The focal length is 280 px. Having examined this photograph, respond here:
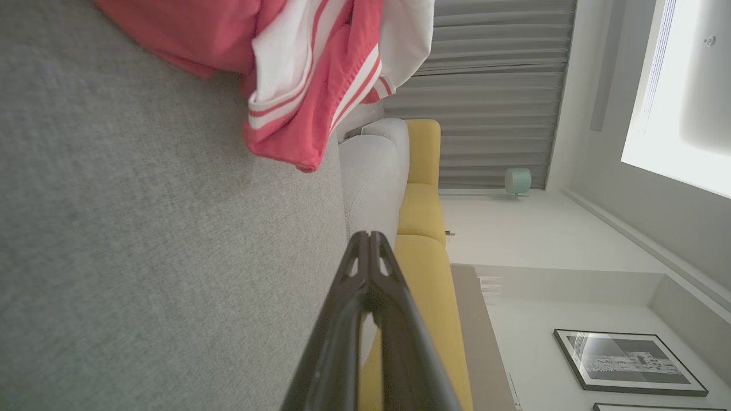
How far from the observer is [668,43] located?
88.79 inches

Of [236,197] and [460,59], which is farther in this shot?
[460,59]

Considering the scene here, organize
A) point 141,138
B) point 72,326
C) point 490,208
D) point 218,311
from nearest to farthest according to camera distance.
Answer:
point 72,326 < point 141,138 < point 218,311 < point 490,208

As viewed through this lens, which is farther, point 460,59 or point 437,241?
point 460,59

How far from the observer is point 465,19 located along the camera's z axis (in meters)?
3.140

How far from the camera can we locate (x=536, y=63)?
3159mm

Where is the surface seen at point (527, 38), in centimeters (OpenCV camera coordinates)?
(177.7, -183.7, 310.1)

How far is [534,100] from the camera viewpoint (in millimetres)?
3288

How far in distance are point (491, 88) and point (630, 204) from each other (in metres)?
1.854

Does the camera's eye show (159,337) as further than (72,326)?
Yes

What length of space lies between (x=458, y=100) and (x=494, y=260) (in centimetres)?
215.6

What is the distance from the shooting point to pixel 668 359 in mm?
1424

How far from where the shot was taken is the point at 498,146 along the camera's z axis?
3.524 m

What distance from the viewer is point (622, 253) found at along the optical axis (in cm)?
206.9

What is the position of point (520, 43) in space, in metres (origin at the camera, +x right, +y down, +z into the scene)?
(1.720, -1.793, 3.129)

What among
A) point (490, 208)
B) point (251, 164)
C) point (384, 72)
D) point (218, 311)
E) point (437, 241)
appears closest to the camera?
point (218, 311)

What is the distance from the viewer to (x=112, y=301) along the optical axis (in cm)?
9.9

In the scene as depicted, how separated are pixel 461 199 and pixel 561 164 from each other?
4.309ft

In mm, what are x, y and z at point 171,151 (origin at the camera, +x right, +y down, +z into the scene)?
(-85, -24, 123)

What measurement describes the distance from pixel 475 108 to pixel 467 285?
8.021 feet

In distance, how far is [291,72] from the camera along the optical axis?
135 millimetres

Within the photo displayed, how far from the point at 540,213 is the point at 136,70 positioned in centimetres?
336.2

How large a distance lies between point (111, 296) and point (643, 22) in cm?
379.2
